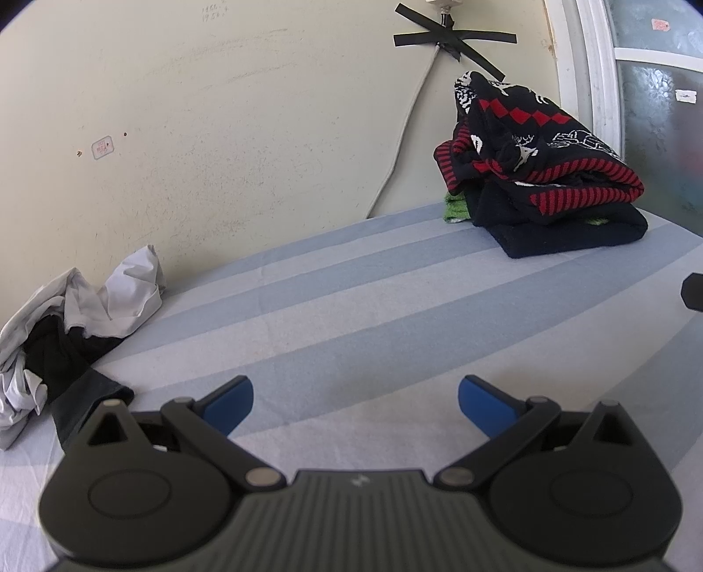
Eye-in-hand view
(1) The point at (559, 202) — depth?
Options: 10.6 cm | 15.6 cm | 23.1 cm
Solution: 23.1 cm
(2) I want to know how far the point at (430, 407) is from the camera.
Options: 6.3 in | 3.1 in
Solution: 6.3 in
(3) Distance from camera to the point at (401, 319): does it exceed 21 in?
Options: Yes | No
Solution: No
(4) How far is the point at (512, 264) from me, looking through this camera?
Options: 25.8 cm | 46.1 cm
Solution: 25.8 cm
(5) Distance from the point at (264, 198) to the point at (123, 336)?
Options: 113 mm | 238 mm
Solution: 238 mm
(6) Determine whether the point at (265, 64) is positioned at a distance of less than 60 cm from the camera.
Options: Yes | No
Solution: Yes
